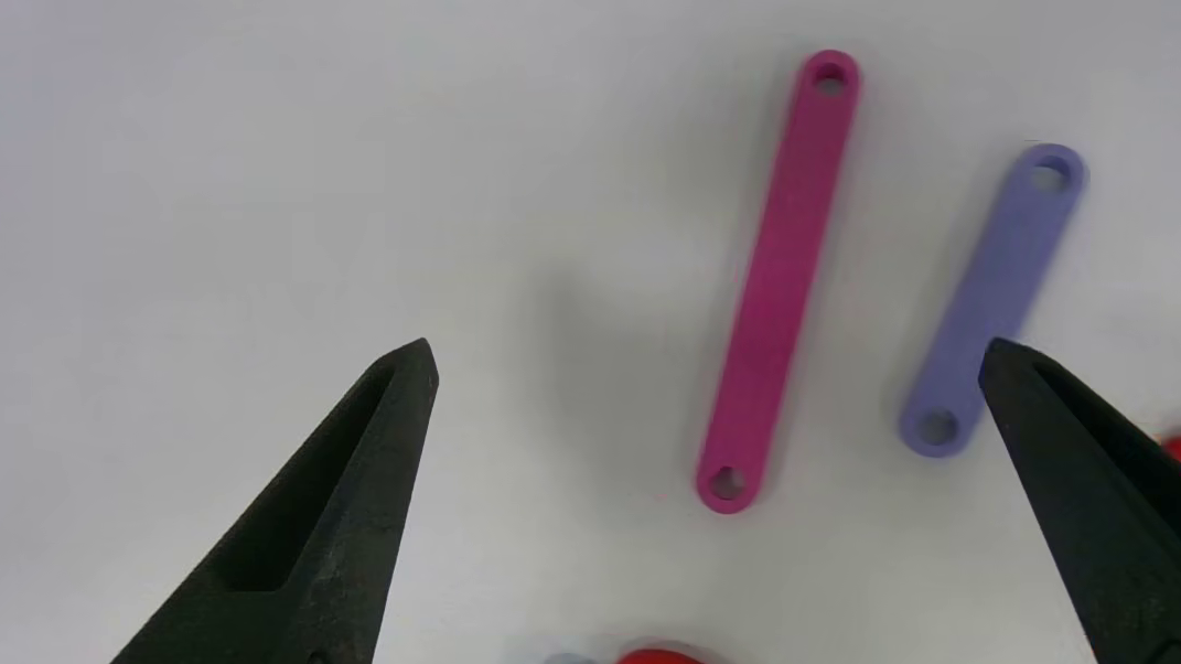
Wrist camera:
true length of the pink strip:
13 cm
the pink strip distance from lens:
20 cm
